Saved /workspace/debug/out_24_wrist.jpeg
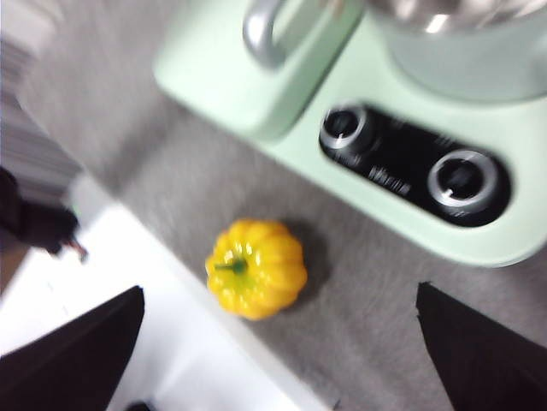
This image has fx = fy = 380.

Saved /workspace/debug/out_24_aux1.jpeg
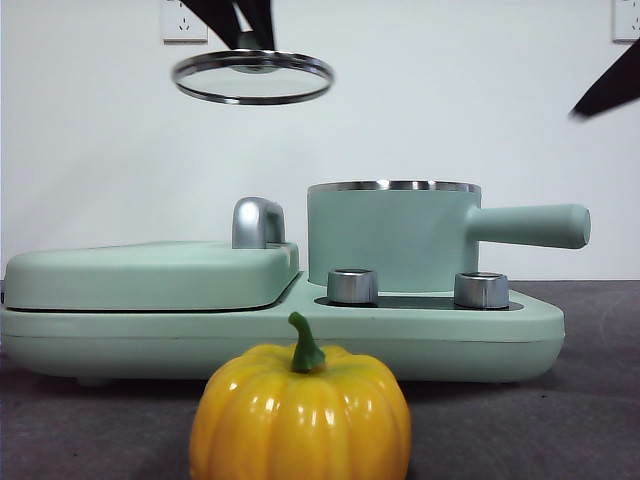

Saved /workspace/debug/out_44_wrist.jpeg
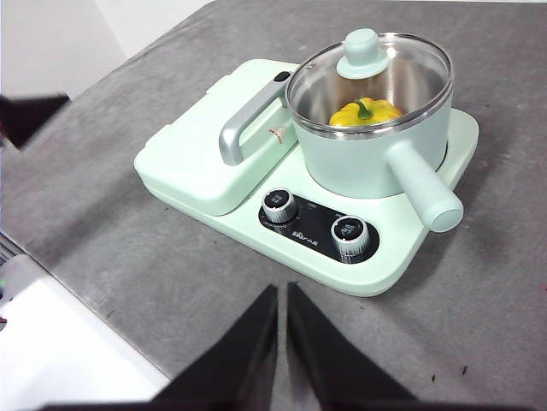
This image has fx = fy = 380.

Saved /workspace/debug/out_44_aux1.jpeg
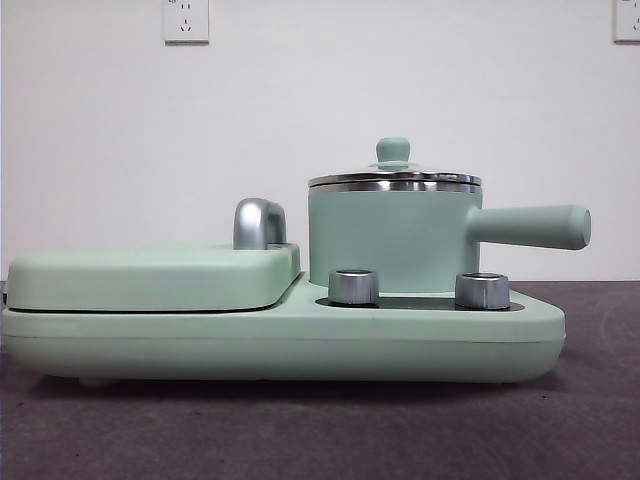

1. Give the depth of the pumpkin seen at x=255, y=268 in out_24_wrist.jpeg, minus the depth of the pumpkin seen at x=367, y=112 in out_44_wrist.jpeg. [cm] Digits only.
-10.0
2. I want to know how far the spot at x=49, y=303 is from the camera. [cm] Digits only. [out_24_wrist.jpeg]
49.4
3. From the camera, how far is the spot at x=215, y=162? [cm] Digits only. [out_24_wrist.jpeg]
41.5
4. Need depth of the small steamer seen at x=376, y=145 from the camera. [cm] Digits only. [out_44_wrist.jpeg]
33.7
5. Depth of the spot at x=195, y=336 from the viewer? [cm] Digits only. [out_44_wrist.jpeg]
40.0
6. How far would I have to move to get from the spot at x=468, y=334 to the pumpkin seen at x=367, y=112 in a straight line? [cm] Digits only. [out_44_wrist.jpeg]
22.7
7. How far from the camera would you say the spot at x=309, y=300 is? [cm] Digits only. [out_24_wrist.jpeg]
32.1
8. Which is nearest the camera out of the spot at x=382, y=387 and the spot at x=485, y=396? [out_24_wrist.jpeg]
spot at x=485, y=396
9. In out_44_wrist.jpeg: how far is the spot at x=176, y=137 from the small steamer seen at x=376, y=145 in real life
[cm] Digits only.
26.8
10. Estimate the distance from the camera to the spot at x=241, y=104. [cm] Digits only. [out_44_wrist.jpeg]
49.6
